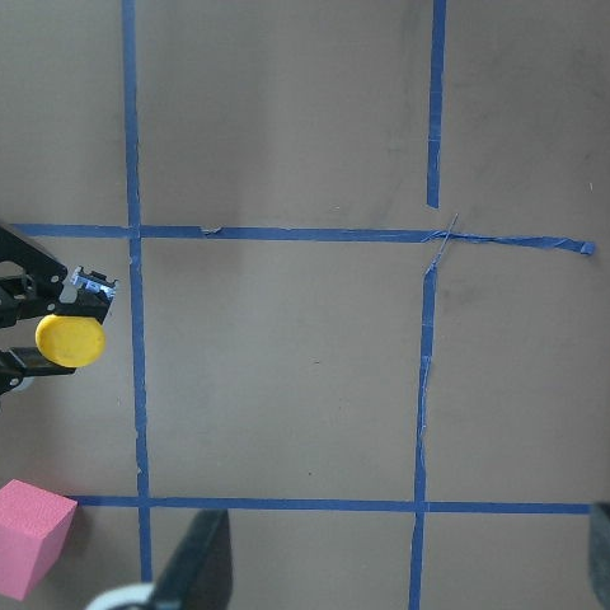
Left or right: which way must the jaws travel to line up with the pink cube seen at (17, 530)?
left

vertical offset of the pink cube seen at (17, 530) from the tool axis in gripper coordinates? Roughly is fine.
6 inches down

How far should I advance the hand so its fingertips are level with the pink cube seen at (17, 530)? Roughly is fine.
~11 inches

